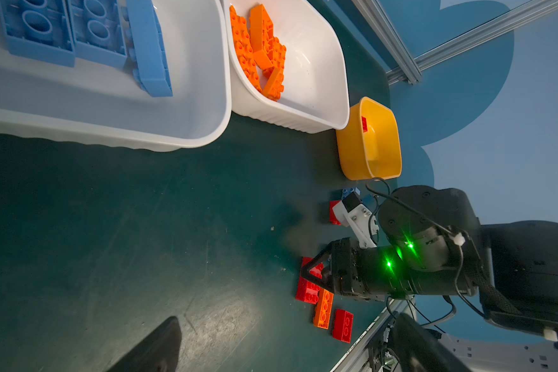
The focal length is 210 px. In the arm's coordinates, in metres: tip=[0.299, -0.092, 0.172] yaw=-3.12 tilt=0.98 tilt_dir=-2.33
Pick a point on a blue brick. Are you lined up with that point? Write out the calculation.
Blue brick: pixel (34, 21)
Going straight down, the gripper lands at: (167, 269)
Gap right in the picture: about -0.101 m
Gap up in the picture: about 0.163 m
Picture right, in the arm's axes = (cos(yaw), sin(yaw)) = (cos(-3.12), sin(-3.12)) = (-1.000, -0.022)
Picture up, in the arm's axes = (-sin(yaw), cos(yaw)) = (0.022, -1.000)
Move = gap right * picture right + gap up * picture up = -0.101 * (-1.000, -0.022) + 0.163 * (0.022, -1.000) = (0.105, -0.161) m
Target = tip + move = (0.299, -0.092) + (0.105, -0.161) = (0.404, -0.253) m
Length of the move = sqrt(0.105^2 + (-0.161)^2) = 0.192 m
Lined up (within 0.02 m)? 0.192 >= 0.02, so no
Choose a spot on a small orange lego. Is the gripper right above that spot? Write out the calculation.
Small orange lego: pixel (244, 50)
Going straight down, the gripper lands at: (167, 269)
Gap right in the picture: about 0.059 m
Gap up in the picture: about 0.244 m
Picture right, in the arm's axes = (cos(yaw), sin(yaw)) = (cos(-3.12), sin(-3.12)) = (-1.000, -0.022)
Picture up, in the arm's axes = (-sin(yaw), cos(yaw)) = (0.022, -1.000)
Move = gap right * picture right + gap up * picture up = 0.059 * (-1.000, -0.022) + 0.244 * (0.022, -1.000) = (-0.054, -0.245) m
Target = tip + move = (0.299, -0.092) + (-0.054, -0.245) = (0.245, -0.337) m
Length of the move = sqrt((-0.054)^2 + (-0.245)^2) = 0.251 m
Lined up (within 0.02 m)? 0.251 >= 0.02, so no
